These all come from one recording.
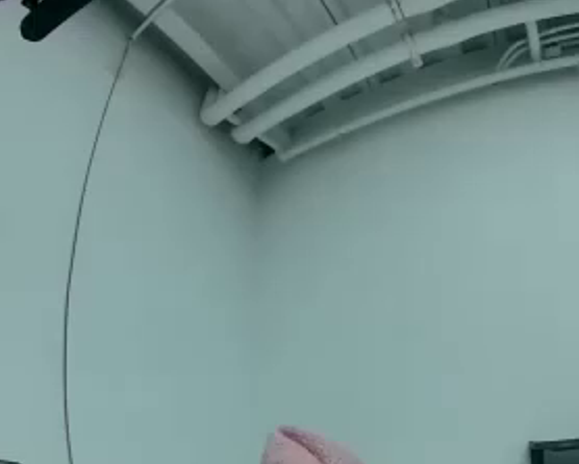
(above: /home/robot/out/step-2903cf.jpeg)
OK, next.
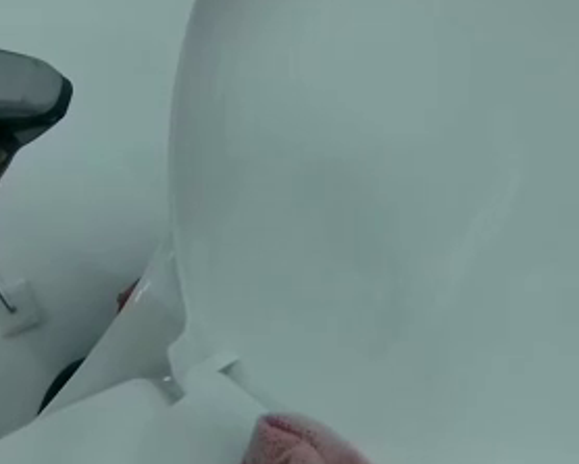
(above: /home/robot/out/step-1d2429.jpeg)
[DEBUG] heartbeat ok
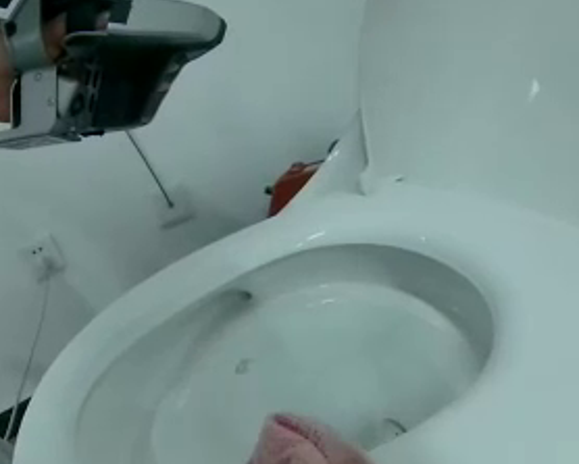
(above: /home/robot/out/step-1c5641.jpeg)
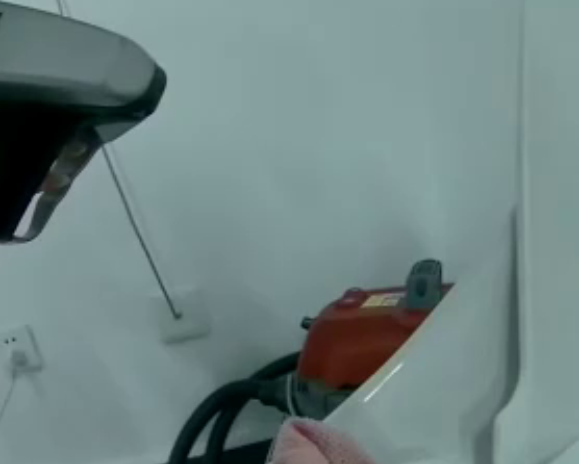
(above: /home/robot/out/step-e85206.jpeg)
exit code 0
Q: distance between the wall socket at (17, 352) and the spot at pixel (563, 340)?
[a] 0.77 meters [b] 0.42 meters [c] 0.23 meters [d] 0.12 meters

a

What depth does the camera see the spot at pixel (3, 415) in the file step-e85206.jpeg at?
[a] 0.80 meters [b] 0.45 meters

b

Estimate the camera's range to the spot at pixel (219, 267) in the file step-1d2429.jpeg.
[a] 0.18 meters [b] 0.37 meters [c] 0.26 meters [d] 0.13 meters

a

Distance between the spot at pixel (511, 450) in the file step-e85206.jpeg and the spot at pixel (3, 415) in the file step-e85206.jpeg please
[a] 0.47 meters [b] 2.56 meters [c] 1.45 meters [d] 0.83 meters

d

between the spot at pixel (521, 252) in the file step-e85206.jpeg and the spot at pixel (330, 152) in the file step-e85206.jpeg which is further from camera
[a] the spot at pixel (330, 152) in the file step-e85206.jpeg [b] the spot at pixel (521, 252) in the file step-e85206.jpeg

a

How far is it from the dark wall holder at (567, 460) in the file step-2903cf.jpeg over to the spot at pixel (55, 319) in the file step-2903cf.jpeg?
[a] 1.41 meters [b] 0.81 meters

a

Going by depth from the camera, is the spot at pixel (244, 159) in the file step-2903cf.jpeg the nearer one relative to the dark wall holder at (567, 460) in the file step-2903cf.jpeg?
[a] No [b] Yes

a

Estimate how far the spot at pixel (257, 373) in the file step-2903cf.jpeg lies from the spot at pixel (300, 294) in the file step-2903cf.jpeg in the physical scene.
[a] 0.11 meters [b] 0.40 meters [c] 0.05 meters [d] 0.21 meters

b

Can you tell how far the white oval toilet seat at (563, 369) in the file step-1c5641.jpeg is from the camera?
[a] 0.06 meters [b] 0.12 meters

b

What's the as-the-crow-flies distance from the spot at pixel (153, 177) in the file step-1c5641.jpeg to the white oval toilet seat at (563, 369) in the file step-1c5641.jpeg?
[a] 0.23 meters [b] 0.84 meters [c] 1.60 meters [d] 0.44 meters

b

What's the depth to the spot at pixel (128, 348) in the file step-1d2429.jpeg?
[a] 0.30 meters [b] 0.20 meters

b

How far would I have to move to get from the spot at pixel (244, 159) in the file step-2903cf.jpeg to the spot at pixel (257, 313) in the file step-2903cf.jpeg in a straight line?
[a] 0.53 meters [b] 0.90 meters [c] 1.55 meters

b

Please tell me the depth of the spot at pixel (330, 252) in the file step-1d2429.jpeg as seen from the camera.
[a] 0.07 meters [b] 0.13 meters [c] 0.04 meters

b

